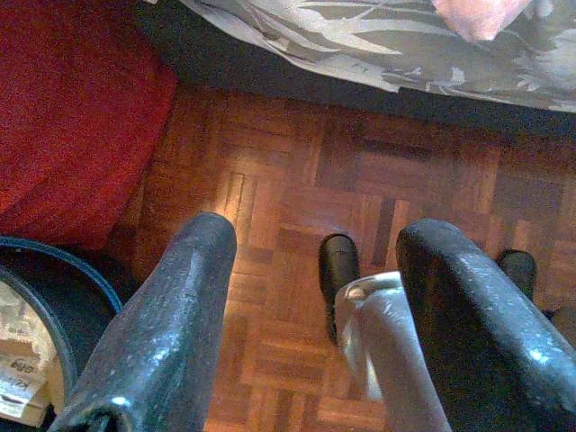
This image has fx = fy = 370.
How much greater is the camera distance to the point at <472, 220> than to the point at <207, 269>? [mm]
587 millimeters.

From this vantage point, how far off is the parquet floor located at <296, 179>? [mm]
654 millimeters.

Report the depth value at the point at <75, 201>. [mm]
484 millimeters.

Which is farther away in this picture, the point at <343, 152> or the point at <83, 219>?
The point at <343, 152>.

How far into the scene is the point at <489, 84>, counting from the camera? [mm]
412 millimeters.

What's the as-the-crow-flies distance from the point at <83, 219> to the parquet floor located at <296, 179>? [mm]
345 millimeters.

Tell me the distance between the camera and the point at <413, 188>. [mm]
654 millimeters.

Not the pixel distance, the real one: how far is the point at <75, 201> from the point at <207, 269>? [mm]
493 millimeters.

